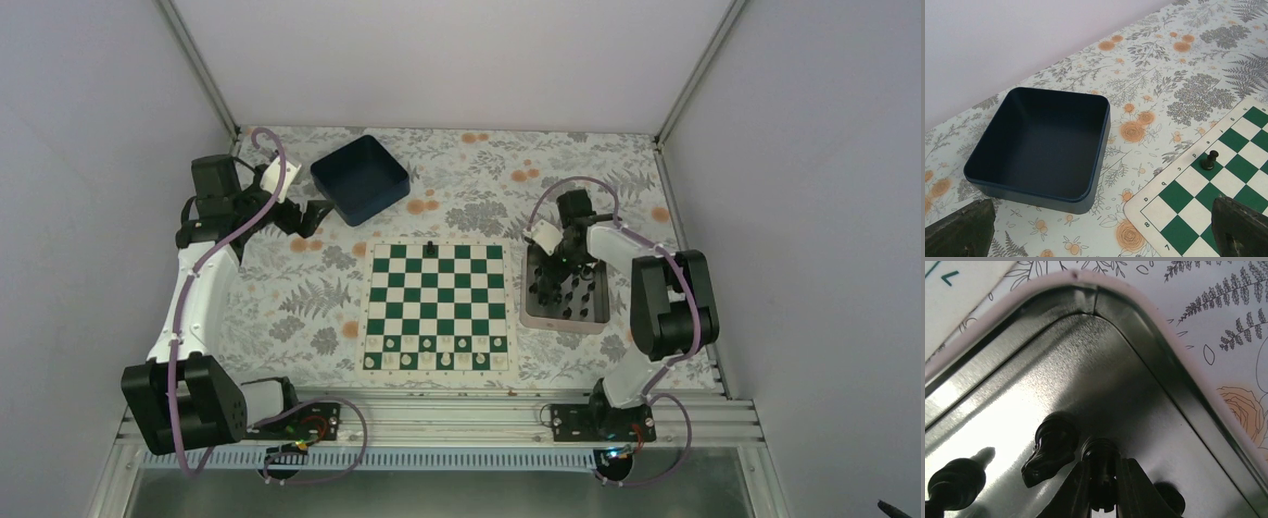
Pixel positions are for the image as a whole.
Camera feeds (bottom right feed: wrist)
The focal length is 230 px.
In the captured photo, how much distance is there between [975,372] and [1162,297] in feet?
0.28

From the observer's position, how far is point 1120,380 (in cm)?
9.8

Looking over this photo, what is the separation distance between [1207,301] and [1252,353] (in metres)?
0.03

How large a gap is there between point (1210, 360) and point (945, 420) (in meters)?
0.12

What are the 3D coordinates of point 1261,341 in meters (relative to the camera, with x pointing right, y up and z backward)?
(0.073, 0.021, -0.100)

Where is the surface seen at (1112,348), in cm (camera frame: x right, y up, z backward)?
(0.7, 1.7, -9.5)

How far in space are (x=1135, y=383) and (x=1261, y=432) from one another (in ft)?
0.22

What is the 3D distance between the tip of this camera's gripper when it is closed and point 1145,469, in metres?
0.02

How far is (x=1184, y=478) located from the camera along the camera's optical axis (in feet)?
0.35

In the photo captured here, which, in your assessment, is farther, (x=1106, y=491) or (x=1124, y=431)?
(x=1124, y=431)

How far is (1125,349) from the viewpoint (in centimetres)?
9.5

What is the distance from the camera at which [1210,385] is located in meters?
0.10

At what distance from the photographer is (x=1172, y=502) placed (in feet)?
0.33

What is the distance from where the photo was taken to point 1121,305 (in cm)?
9.2

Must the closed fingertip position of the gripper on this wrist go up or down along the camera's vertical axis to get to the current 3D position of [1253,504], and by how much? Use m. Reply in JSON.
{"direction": "down", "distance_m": 0.023}

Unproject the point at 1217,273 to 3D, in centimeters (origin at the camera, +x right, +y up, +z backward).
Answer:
(5.0, 4.8, -9.4)

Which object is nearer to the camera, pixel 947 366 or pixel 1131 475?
pixel 1131 475

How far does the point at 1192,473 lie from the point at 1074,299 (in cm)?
9.4

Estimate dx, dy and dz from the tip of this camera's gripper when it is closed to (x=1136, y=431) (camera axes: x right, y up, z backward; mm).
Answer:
(14, 16, -7)

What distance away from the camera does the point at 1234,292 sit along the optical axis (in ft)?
0.31

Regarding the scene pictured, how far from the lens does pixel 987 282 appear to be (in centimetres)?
9.1

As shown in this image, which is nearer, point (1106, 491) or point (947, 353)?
point (1106, 491)

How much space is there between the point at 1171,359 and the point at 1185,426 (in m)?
0.03

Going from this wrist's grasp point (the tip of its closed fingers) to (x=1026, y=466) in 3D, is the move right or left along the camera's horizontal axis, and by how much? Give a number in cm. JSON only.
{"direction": "left", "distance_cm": 2.6}

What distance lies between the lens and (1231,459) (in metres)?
0.11
